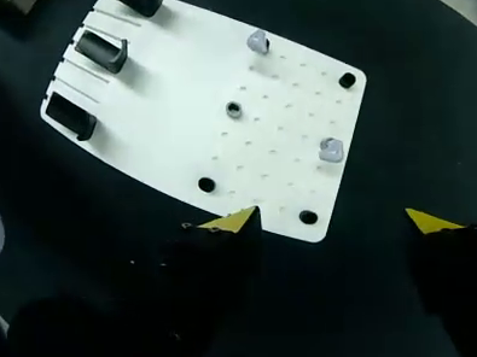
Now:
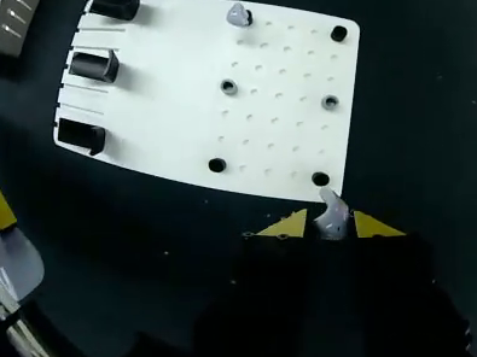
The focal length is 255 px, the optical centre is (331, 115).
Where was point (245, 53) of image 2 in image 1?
[255, 80]
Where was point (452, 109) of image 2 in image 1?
[439, 168]
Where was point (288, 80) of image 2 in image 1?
[292, 115]
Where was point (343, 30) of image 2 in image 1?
[351, 78]
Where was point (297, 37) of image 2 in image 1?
[307, 76]
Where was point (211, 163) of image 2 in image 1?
[201, 181]
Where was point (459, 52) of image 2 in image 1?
[453, 116]
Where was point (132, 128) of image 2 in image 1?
[125, 125]
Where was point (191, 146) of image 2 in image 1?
[183, 159]
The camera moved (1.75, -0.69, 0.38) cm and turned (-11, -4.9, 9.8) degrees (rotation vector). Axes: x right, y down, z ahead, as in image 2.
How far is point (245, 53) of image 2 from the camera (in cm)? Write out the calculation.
In image 1: (255, 80)
Lens distortion: too large to triangulate
Depth: about 19.5 cm
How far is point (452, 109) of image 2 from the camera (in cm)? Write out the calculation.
In image 1: (439, 168)
Lens distortion: too large to triangulate
Depth: about 24.3 cm
